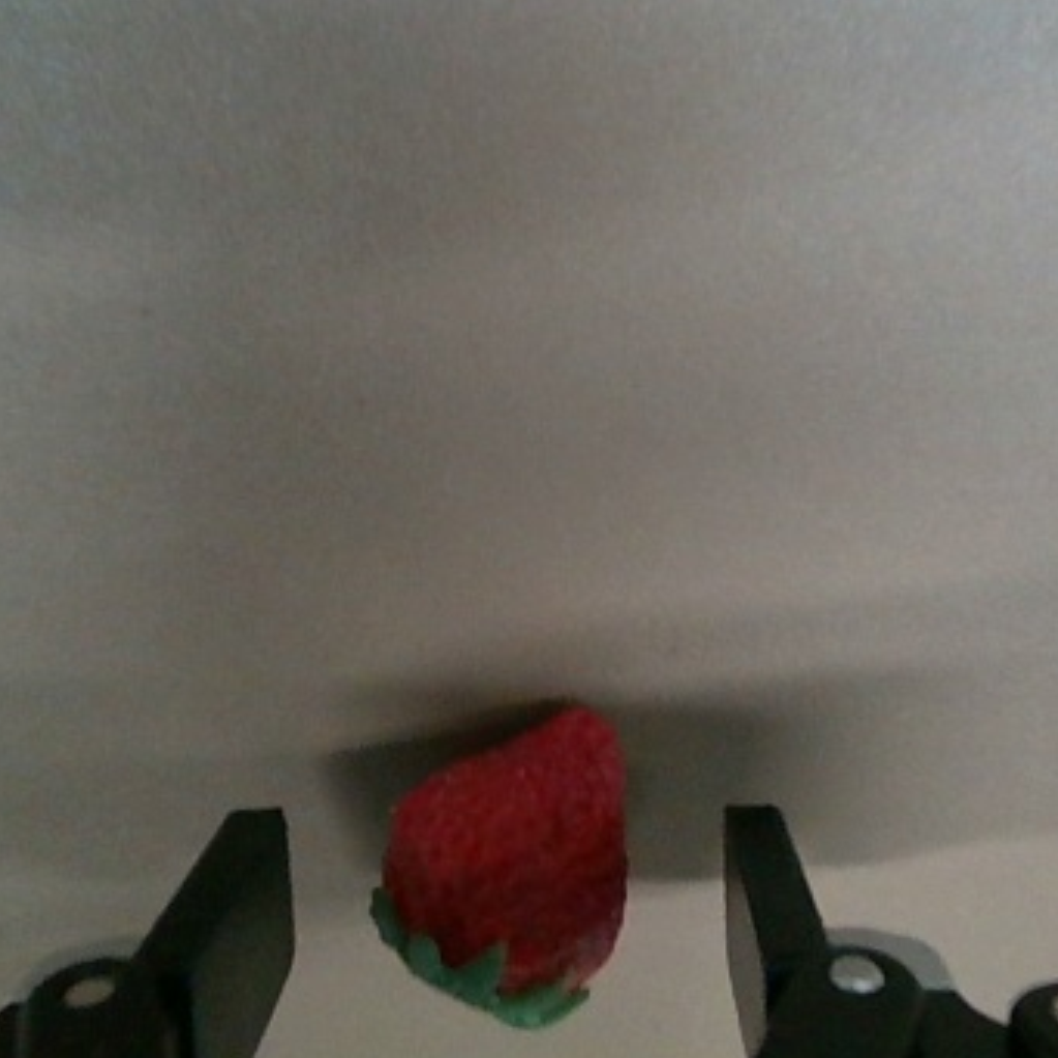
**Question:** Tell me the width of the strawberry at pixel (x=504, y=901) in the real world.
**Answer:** About 3.1 centimetres.

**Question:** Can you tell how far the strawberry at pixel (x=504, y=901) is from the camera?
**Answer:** About 14.2 centimetres.

